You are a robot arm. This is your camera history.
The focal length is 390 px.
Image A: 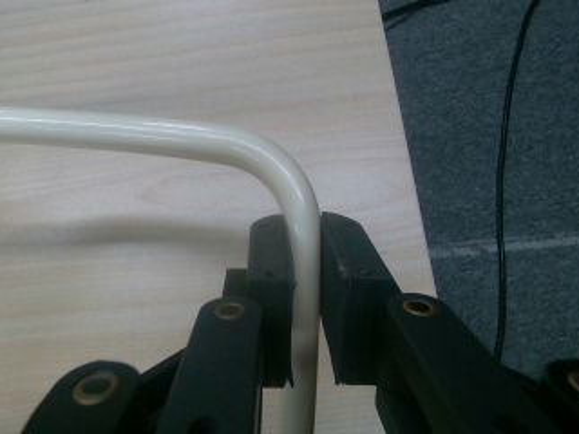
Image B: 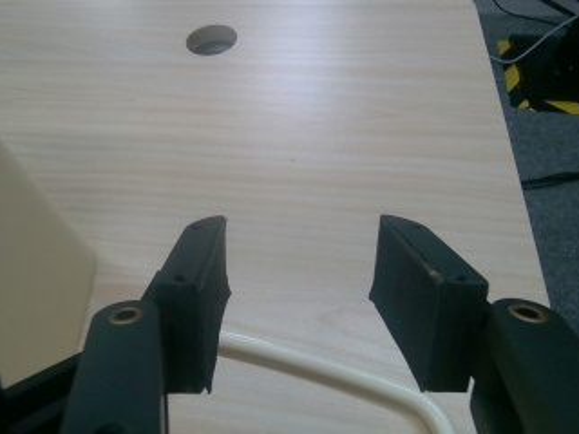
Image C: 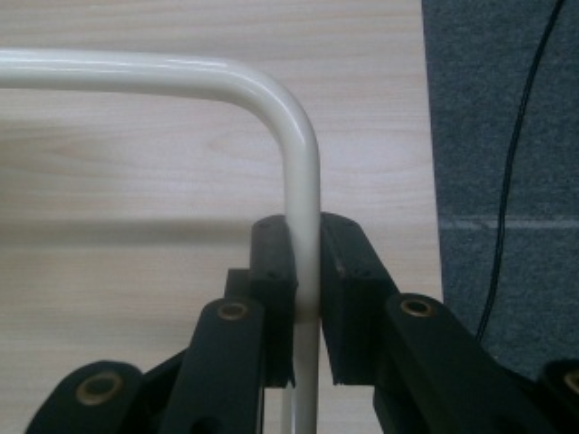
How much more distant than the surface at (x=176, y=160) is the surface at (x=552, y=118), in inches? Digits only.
26.0
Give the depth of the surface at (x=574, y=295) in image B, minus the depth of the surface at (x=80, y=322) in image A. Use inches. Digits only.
27.8
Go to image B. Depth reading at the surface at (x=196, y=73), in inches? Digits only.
13.8
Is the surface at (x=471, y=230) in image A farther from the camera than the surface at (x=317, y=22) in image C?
Yep
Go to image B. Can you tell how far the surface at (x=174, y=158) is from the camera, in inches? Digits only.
11.7
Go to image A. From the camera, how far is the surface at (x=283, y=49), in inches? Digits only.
8.0
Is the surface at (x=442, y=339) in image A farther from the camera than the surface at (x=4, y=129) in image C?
Nope
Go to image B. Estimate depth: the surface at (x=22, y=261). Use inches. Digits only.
6.9
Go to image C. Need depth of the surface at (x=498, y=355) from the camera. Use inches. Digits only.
33.0
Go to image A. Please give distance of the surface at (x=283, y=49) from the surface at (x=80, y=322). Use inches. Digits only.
6.5
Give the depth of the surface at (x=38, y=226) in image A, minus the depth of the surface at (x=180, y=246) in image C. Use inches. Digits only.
-1.5
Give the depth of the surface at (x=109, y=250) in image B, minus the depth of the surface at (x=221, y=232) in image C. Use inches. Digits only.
1.4
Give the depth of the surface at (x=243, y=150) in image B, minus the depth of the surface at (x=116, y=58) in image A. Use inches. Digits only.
3.8
